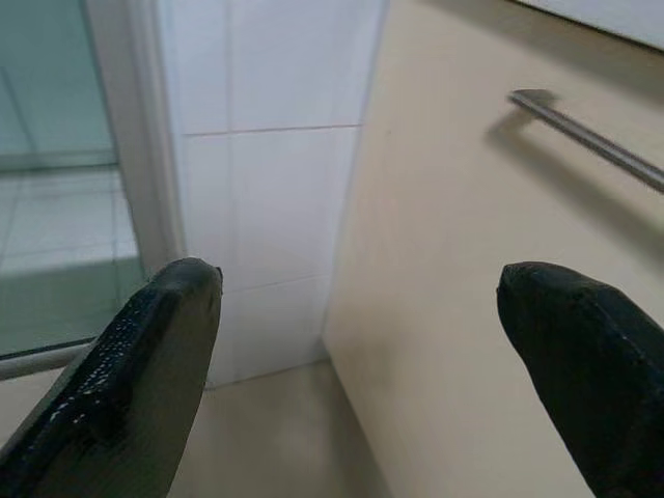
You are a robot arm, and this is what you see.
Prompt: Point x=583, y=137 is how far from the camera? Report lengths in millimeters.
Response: Close to 248 mm.

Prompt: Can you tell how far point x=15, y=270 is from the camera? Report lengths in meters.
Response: That's 1.073 m.

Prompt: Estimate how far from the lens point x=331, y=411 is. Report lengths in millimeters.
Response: Estimated at 866 mm.

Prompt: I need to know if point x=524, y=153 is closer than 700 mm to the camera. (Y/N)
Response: Y.

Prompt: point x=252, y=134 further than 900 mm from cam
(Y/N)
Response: N.

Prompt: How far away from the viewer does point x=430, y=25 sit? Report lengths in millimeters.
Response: Roughly 400 mm from the viewpoint.

